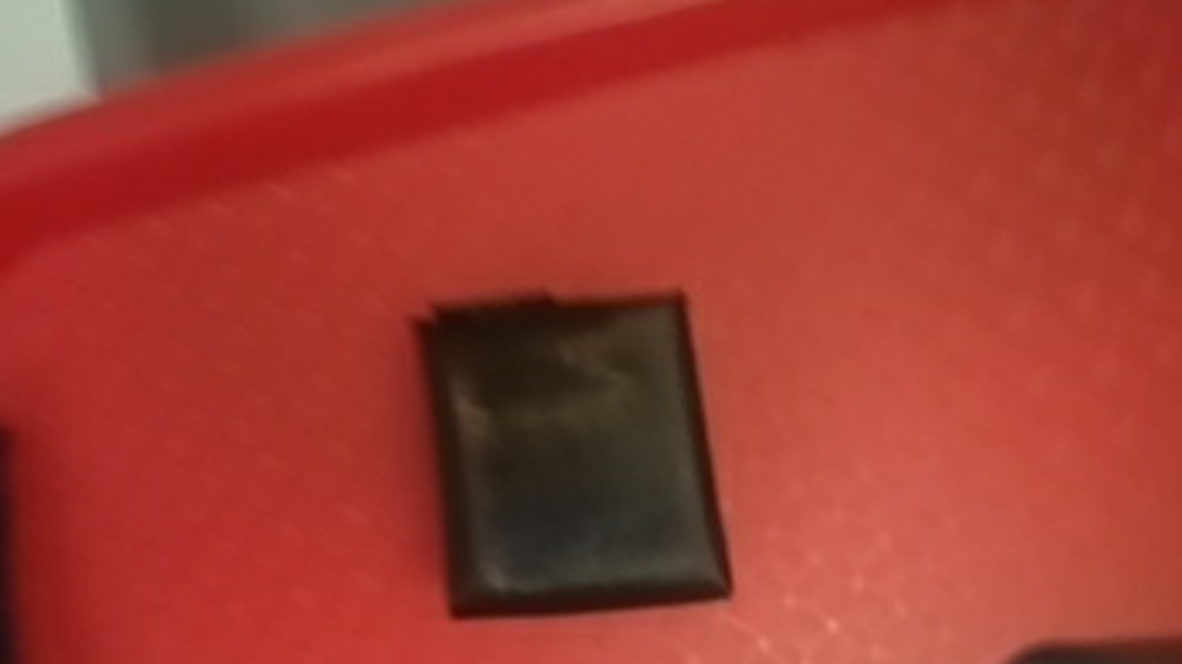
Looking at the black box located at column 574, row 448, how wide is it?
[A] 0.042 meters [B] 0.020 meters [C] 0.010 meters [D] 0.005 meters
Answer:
A
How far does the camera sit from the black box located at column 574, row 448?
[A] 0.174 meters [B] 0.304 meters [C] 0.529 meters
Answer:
A
